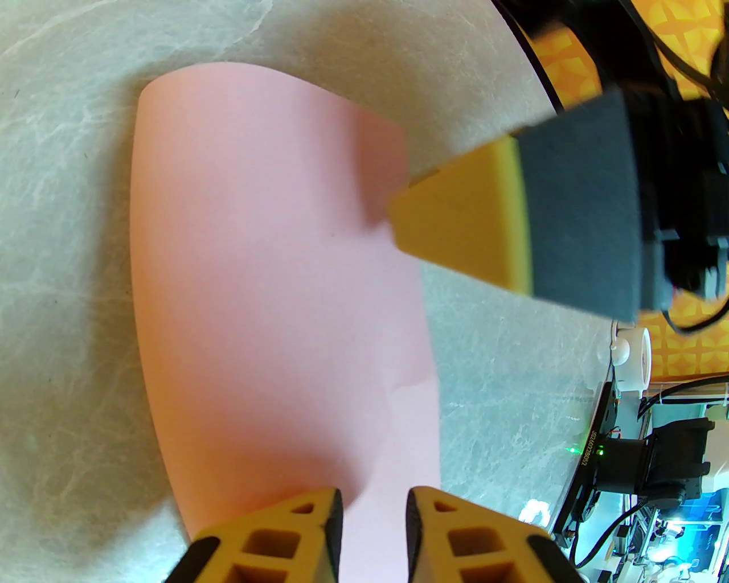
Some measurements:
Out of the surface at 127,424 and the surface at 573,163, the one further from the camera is the surface at 127,424.
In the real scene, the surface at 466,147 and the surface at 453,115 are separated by 2.1 cm, point to point.
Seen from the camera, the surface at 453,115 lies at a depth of 20.0 cm.
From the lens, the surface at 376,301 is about 14.7 cm away.
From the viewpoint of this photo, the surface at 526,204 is 7.3 cm away.
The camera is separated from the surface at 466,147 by 20.5 cm.
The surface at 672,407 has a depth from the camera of 52.2 cm.
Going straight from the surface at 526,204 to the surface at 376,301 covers 8.2 cm.
